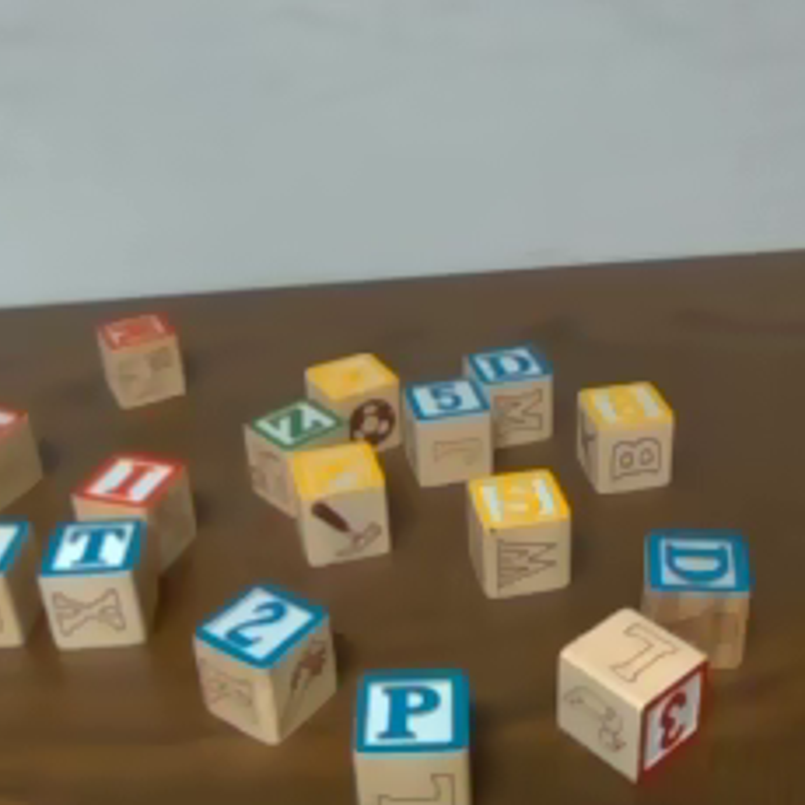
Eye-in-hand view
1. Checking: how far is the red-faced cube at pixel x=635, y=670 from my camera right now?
Somewhere near 30.9 centimetres.
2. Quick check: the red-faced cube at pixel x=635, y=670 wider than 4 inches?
Nope.
